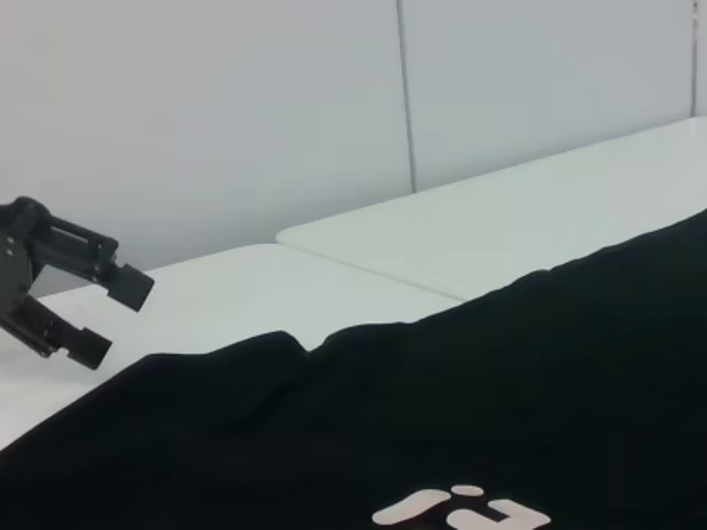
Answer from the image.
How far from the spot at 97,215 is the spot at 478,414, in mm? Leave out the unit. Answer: 452
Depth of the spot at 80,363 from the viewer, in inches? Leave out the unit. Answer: 24.0
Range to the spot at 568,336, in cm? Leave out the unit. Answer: 58.0
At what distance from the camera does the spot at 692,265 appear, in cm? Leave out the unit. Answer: 67.3
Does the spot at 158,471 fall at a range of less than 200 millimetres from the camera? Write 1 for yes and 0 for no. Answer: 0
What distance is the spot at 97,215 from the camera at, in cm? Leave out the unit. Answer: 84.2
